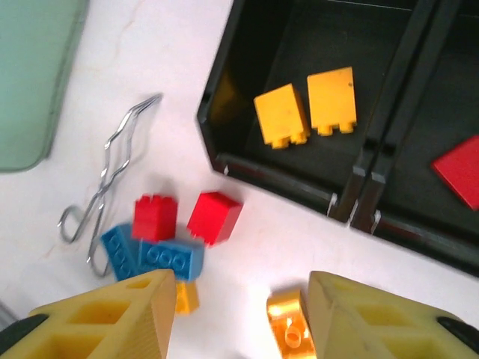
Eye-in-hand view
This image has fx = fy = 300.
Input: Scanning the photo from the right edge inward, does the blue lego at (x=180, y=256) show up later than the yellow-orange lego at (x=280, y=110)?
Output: yes
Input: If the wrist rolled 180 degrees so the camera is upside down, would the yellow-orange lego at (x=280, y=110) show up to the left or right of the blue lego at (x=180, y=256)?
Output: left
